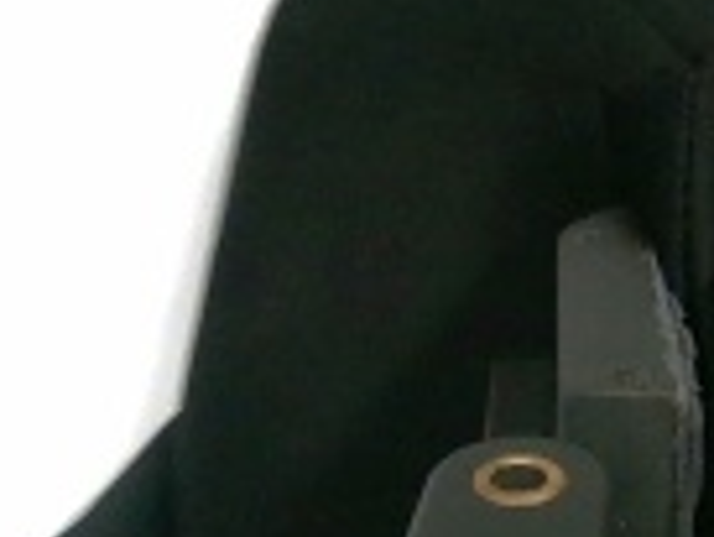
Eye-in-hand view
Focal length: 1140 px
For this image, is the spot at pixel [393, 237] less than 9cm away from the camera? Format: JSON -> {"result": false}
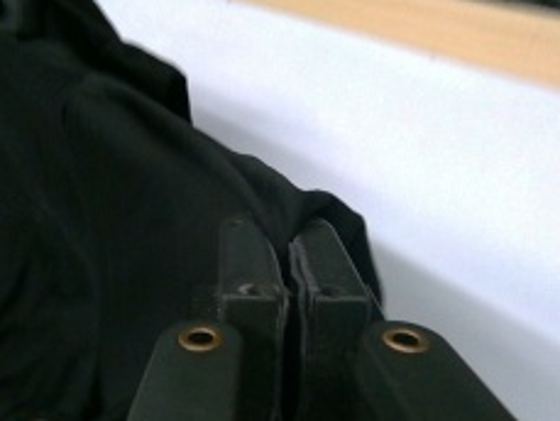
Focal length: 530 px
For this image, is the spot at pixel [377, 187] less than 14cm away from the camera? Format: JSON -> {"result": false}
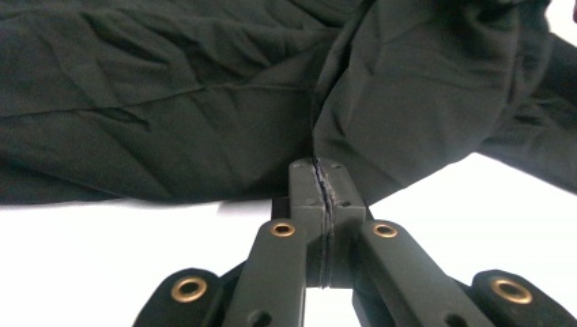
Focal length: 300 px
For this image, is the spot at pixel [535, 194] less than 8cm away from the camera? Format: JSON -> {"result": false}
